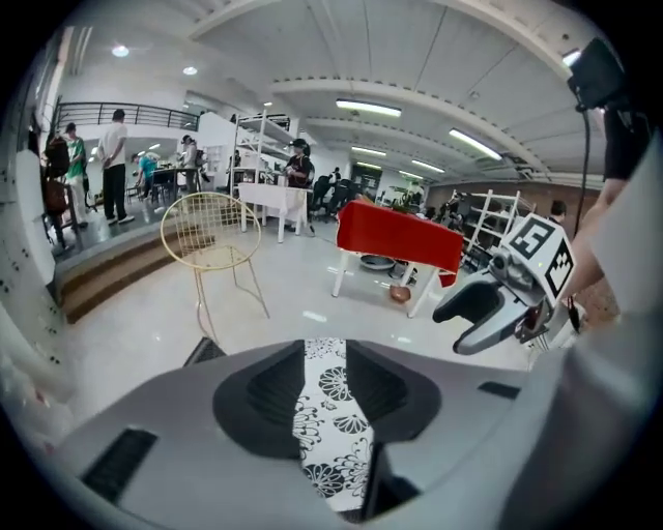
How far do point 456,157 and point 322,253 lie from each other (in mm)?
4950

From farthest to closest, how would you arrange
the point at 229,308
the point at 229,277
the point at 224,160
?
the point at 224,160, the point at 229,277, the point at 229,308

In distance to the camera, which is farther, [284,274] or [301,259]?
[301,259]

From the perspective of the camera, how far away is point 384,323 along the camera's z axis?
3.658 ft

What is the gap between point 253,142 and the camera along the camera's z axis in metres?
2.04

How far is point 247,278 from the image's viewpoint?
4.213 ft

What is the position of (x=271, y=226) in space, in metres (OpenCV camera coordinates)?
(-1.079, -0.711, 2.719)

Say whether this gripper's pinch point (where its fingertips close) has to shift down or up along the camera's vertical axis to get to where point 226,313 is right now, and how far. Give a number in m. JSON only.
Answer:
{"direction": "down", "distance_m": 0.273}

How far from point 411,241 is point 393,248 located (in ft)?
0.44

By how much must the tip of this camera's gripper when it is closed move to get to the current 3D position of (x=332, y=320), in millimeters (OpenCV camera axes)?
(0, 339, 953)

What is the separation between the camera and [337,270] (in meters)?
1.71

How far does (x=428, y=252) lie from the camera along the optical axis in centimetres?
95.8

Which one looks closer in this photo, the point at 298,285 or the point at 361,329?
the point at 361,329

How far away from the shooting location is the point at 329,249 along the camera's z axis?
219.2 cm

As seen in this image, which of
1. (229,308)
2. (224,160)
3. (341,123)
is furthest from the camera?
(224,160)

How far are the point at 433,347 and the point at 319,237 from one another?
217.0 cm

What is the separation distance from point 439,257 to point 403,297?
526 millimetres

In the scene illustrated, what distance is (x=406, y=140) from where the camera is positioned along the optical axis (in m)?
3.48

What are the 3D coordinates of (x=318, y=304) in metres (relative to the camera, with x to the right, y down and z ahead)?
(-0.095, 0.310, 1.181)

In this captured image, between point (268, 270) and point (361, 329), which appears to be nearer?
point (361, 329)

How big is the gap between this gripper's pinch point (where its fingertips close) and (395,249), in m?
0.99

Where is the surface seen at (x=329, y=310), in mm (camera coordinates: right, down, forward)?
(-7, 343, 1153)

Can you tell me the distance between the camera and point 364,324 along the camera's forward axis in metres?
1.08

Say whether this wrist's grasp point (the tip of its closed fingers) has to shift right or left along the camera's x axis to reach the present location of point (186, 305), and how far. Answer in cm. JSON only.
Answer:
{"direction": "left", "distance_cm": 102.5}

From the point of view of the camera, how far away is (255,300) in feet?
3.53

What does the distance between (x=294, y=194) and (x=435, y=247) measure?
1832mm

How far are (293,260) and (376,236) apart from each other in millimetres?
1042
